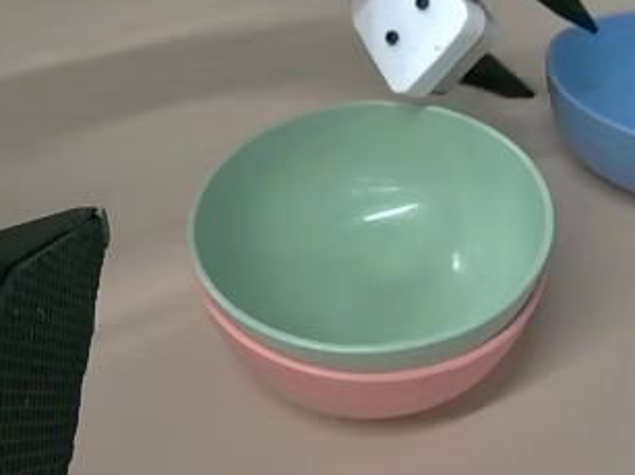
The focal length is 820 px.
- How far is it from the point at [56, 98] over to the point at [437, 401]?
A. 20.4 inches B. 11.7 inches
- B
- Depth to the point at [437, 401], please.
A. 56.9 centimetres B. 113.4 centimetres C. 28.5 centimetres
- C
